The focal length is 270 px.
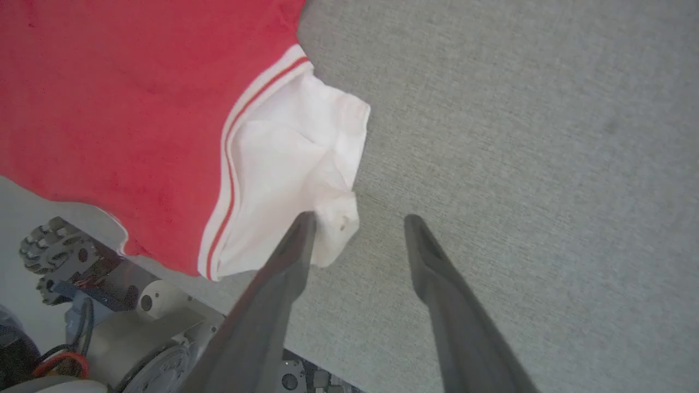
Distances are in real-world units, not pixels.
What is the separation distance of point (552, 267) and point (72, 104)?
1.150 ft

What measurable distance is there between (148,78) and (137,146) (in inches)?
1.88

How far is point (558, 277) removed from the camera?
150 millimetres

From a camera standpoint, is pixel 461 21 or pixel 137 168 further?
pixel 137 168

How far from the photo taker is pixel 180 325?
1.305 feet

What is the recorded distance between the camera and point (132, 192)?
0.611 ft

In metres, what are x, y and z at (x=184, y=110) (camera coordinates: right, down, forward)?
(-0.110, -0.057, 0.178)

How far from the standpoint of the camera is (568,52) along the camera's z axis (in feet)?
0.478

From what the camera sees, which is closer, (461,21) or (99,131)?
(461,21)

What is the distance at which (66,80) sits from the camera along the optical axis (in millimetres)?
197

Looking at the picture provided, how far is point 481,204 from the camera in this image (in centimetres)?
15.3

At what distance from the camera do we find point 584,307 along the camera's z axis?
149mm

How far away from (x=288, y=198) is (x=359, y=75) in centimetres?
8.7

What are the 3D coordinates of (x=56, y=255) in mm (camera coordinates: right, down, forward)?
(-550, 113, 477)

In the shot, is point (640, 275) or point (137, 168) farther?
point (137, 168)

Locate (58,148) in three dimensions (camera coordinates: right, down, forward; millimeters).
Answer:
(-226, -37, 198)

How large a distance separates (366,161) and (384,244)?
0.051 m

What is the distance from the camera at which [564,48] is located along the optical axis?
146mm

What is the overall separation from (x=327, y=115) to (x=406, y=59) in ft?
0.187

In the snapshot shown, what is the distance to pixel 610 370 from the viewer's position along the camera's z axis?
148 mm

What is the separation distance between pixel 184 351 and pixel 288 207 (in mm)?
381
